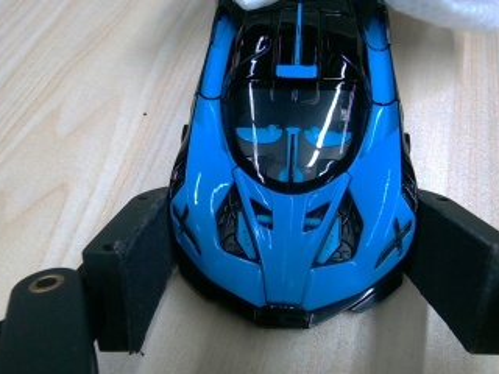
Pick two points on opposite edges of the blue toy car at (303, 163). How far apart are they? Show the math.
True size: about 5.9 cm
Edges: (175, 163), (409, 163)
Size in pixels = 409 - 175 = 234 px
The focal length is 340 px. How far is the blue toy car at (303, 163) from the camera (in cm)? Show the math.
Depth = focal length * true size / size in pixels = 340 * 5.9 / 234 = 8.6 cm
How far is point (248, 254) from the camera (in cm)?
7.9
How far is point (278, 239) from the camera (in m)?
0.078
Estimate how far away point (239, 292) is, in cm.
7.8
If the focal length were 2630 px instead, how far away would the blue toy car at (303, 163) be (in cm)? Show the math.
Depth = focal length * true size / size in pixels = 2630 * 5.9 / 234 = 66.3 cm
